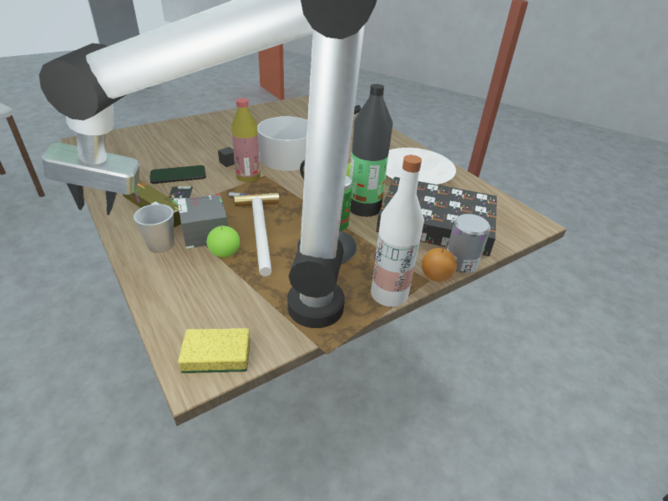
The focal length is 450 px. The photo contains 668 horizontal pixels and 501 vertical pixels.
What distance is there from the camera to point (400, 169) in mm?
1325

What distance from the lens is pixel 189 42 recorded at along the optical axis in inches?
22.12

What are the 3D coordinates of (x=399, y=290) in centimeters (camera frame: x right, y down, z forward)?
(12.5, 7.6, 85.4)

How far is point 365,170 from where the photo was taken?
3.431ft

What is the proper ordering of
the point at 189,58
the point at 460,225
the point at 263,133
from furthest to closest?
1. the point at 263,133
2. the point at 460,225
3. the point at 189,58

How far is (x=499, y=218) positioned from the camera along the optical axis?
3.771 ft

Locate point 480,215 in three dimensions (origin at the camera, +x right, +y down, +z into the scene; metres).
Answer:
(0.348, -0.084, 1.062)

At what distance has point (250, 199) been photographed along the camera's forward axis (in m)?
1.12

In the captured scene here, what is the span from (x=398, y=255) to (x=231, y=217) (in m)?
0.48

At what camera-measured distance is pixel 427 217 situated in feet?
3.42

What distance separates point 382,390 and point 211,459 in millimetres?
577

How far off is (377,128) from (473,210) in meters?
0.31

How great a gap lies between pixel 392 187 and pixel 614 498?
1085mm

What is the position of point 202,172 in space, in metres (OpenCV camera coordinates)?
(-0.366, -0.217, 1.244)

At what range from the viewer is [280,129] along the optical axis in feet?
4.53

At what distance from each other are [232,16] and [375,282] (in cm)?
51.9

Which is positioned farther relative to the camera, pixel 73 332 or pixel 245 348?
pixel 73 332

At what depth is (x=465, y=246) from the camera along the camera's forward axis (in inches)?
36.48

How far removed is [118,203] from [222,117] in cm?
59.0

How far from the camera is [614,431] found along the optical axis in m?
1.43

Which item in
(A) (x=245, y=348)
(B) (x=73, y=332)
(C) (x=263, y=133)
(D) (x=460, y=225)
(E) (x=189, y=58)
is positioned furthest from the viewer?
(B) (x=73, y=332)

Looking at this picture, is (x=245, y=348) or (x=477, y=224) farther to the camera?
(x=477, y=224)
